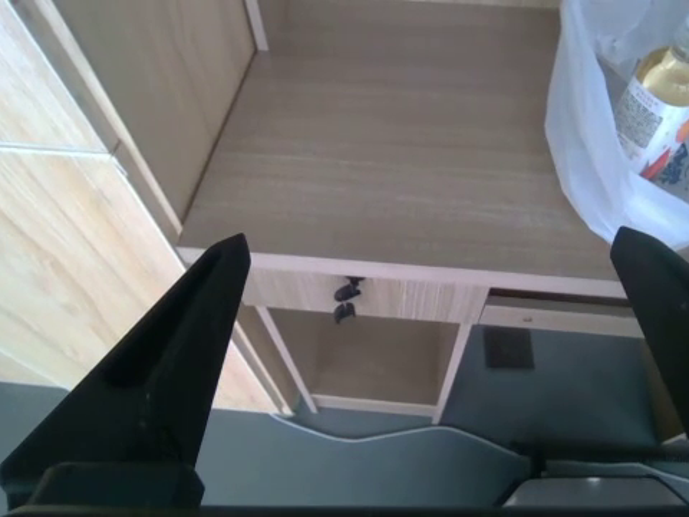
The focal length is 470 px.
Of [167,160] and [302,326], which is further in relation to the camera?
[302,326]

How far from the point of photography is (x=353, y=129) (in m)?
0.568

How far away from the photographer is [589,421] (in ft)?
3.414

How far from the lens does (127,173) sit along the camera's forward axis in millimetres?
428

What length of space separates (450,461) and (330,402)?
0.951 ft

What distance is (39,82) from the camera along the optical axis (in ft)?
1.158

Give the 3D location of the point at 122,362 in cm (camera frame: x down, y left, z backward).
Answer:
(1.9, 4.0, -8.9)

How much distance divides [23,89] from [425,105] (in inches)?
15.92

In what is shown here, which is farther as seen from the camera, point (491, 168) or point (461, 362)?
point (461, 362)

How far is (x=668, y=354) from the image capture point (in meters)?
0.099

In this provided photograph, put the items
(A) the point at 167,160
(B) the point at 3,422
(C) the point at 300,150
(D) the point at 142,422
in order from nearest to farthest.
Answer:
1. (D) the point at 142,422
2. (A) the point at 167,160
3. (C) the point at 300,150
4. (B) the point at 3,422

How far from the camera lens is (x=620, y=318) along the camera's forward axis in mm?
515

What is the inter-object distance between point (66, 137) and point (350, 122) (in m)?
0.296

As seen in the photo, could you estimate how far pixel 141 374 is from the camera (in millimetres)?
92

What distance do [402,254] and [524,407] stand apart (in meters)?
0.787

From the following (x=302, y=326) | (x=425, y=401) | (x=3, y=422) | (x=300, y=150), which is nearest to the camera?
(x=300, y=150)

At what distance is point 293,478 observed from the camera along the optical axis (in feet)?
3.373

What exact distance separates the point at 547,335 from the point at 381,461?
0.514 meters

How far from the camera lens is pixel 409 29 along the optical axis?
26.96 inches

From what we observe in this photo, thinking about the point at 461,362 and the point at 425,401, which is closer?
the point at 425,401

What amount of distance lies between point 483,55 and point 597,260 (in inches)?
13.59

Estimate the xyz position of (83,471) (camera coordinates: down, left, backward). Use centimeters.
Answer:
(2.9, 3.5, -6.8)

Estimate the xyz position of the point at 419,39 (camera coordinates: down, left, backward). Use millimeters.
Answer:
(-307, -106, -670)
